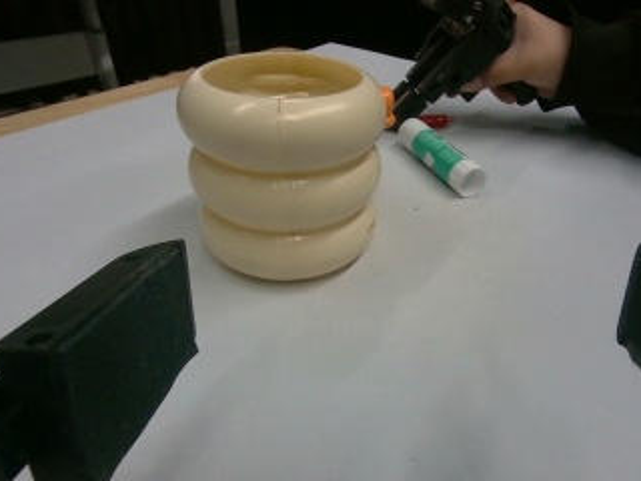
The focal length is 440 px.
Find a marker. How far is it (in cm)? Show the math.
Position in the image: (459, 173)
Edges: (431, 168), (452, 144)
Size in the image = sqrt((452 - 431)**2 + (168 - 144)**2) = 32 px
Physical size ~ 2.4 cm
Distance from the camera = focal length * physical size / size in the image = 440 * 2.4 / 32 = 33.0 cm
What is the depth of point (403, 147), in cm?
39.2
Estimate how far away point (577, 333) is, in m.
0.225
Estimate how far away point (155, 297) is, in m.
0.074
